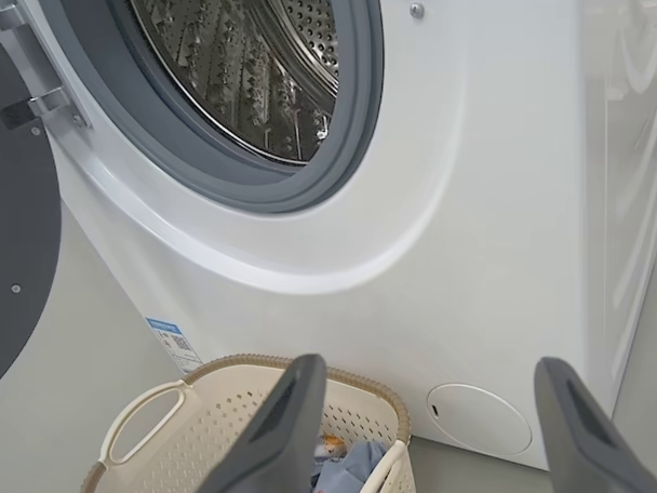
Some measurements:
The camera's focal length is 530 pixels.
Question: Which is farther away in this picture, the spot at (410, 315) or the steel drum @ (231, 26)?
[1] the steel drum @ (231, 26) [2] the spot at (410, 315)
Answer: [1] the steel drum @ (231, 26)

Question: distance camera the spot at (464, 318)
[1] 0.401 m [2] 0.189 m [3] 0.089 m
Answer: [1] 0.401 m

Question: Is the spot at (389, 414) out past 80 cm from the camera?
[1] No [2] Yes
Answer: [1] No

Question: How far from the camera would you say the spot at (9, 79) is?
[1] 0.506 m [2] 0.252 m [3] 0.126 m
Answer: [1] 0.506 m

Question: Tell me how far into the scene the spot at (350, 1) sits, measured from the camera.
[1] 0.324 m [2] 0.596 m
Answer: [1] 0.324 m

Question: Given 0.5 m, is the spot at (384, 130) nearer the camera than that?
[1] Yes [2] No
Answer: [1] Yes

